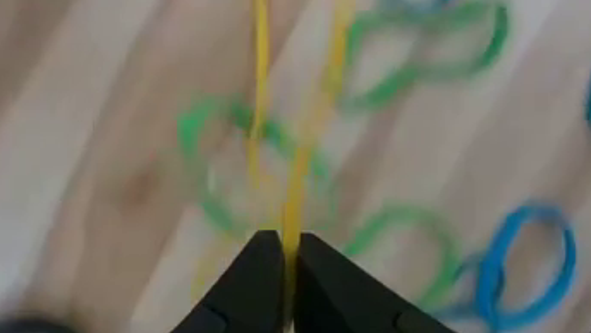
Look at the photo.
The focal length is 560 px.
(1) How far is pixel (x=292, y=290) from where the picture was taken? Roughly is fine.
Solution: The camera is separated from pixel (x=292, y=290) by 9 centimeters.
(2) Depth reading at pixel (x=421, y=129)? Roughly is fine.
Solution: Seen from the camera, pixel (x=421, y=129) lies at a depth of 22 centimeters.
(3) Is the camera closer to pixel (x=121, y=179) than to pixel (x=469, y=4)? Return a boolean.
Solution: True
(4) Pixel (x=255, y=84) — depth? Roughly is fine.
Solution: In camera coordinates, pixel (x=255, y=84) has a depth of 18 centimeters.
(5) How far do you reckon pixel (x=121, y=179) is from pixel (x=421, y=129)? Roughly is fine.
Solution: Pixel (x=421, y=129) lies at a distance from pixel (x=121, y=179) of about 11 centimeters.
(6) I need to know if pixel (x=267, y=189) is closer than 14 centimeters to the camera. Return a boolean.
Solution: False
(7) I'd like the distance from the camera to pixel (x=126, y=2). Roughly is fine.
Solution: The distance between the camera and pixel (x=126, y=2) comes out to 16 centimeters.
